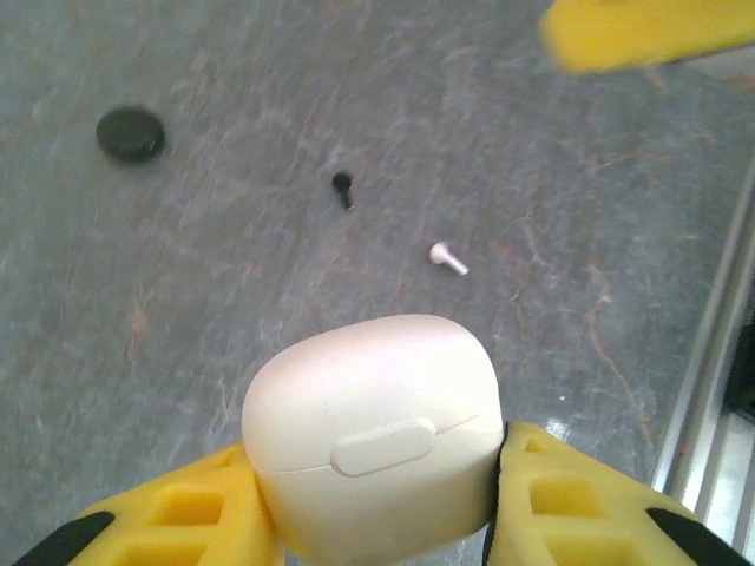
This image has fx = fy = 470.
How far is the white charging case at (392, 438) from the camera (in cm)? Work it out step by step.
Real size ≈ 4.1 cm
Endpoints: (257, 474), (499, 410)
Size in pixels = √((499 − 257)² + (474 − 410)²) = 250 px
Distance = focal length × real size / size in pixels = 470 × 4.1 / 250 = 7.7 cm
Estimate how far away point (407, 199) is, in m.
0.39
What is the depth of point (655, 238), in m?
0.41
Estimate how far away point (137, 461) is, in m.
0.29
